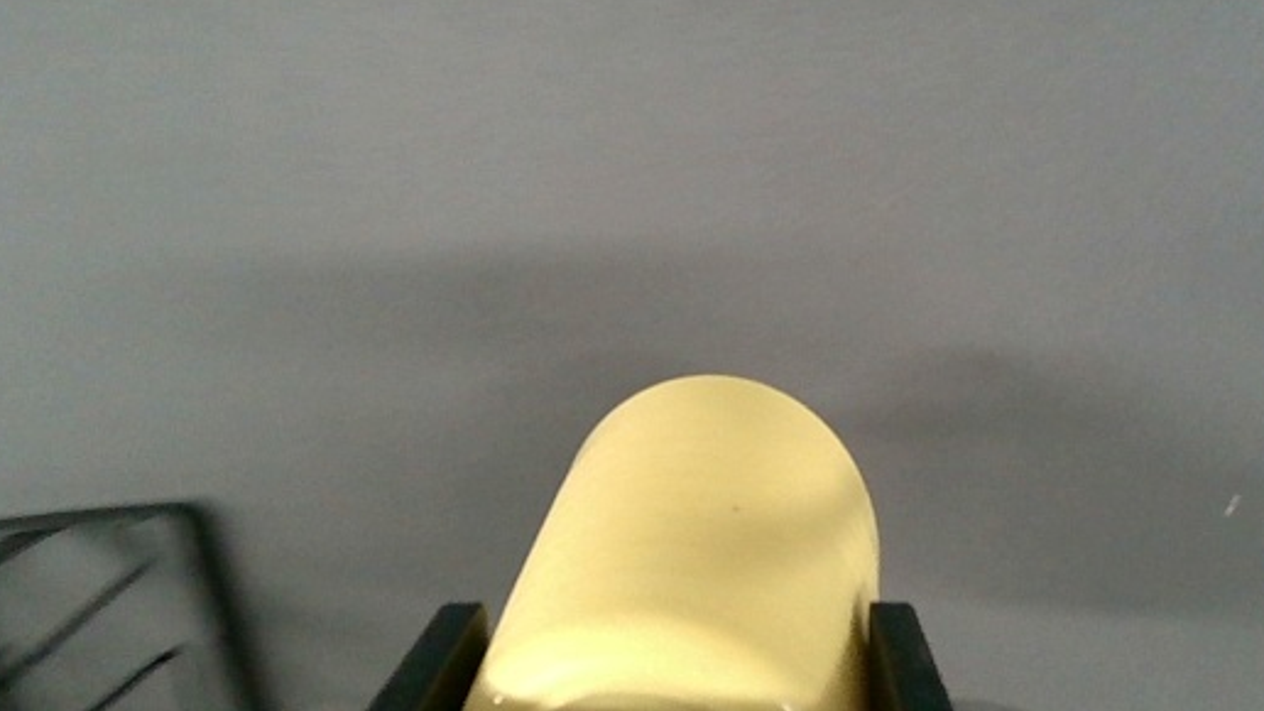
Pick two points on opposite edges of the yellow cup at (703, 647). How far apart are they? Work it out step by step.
True size ≈ 5.4 cm
Endpoints: (493, 635), (863, 657)
Size in the image = √((863 - 493)² + (657 - 635)²) = 371 px
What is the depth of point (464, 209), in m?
0.304
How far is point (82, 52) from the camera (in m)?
0.314
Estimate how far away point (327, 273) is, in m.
0.319
